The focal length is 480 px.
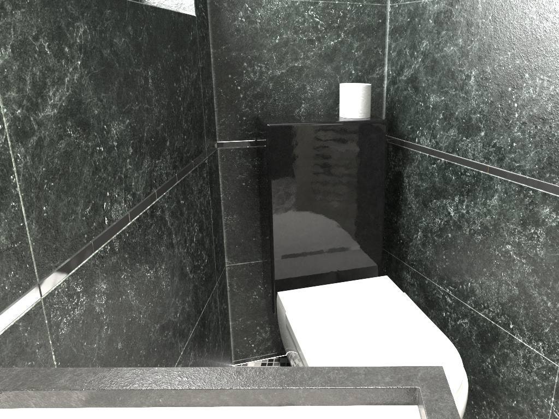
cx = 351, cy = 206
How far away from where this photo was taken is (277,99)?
1.97 metres

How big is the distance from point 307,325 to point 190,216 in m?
0.54

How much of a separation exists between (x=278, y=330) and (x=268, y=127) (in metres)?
1.05

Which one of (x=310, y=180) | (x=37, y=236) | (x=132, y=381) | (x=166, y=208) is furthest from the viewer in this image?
(x=310, y=180)

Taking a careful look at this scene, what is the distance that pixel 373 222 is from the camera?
2024 millimetres

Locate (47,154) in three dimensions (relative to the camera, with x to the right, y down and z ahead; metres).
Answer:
(-0.50, -0.08, 0.79)

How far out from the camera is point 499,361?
1.71 metres

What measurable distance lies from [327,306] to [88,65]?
1144 mm

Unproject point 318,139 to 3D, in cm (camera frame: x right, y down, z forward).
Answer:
(-12, -25, 183)

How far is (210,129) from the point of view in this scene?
1838 millimetres

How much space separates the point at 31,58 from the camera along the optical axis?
75 centimetres

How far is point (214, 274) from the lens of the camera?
1904 mm

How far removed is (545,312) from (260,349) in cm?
137

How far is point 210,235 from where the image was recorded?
1848 millimetres

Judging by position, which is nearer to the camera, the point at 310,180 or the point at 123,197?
the point at 123,197

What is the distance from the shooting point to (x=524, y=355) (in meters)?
1.60

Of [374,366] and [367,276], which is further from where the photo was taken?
[367,276]

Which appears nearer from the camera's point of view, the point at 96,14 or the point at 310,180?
the point at 96,14

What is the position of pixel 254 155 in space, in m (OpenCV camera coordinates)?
(-0.41, -0.21, 2.01)

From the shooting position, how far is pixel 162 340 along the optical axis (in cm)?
133

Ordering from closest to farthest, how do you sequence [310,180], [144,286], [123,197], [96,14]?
[96,14], [123,197], [144,286], [310,180]

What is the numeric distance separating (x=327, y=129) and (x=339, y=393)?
1355 millimetres

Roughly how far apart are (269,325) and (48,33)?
172 cm
